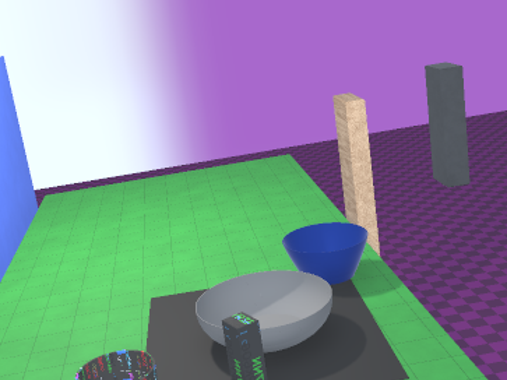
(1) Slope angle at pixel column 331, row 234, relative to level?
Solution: 69°
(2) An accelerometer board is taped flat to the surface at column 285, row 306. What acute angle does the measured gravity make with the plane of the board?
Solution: 56°
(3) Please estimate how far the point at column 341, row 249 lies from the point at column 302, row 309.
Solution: 210 millimeters
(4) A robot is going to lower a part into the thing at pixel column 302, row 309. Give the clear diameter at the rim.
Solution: 198 millimeters
